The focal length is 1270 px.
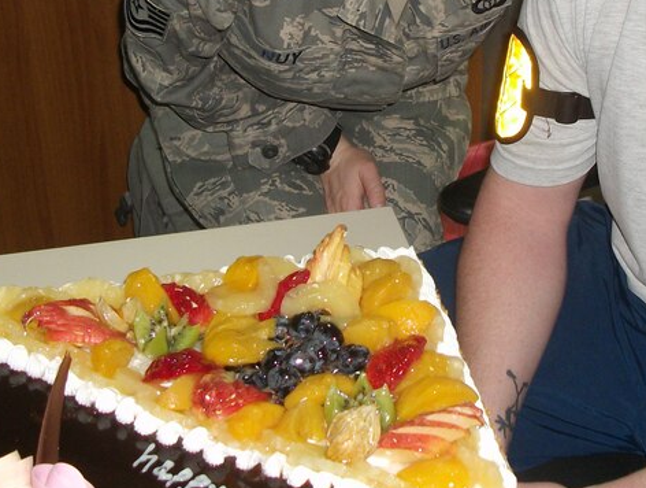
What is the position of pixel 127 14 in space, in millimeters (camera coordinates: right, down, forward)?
(-292, -344, 1902)

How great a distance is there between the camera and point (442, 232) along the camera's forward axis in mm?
2000

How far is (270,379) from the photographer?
3.87 ft

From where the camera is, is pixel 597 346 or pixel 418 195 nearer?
pixel 597 346

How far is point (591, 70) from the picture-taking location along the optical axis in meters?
1.41

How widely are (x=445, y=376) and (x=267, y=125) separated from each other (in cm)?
90

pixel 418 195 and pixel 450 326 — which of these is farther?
pixel 418 195

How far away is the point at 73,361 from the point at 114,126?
146cm

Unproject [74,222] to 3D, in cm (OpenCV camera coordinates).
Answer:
(-52, -5, 272)

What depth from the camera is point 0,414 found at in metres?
1.18

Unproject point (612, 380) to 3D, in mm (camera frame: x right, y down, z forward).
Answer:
(341, 160, 1495)

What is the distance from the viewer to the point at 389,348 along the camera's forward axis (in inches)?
47.4

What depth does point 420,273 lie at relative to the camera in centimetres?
131

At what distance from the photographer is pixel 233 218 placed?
1927mm

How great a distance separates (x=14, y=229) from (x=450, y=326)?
1.64 meters

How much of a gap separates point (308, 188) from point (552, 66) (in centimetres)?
60

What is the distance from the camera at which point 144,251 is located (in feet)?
4.79

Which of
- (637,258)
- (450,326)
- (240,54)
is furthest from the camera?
(240,54)

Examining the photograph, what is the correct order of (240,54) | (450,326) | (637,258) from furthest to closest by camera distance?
(240,54) > (637,258) > (450,326)

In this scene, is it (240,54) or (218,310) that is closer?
(218,310)

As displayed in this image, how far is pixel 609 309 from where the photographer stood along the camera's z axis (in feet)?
5.11

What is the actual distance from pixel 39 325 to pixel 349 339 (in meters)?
0.30

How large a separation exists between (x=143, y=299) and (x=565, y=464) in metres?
0.50
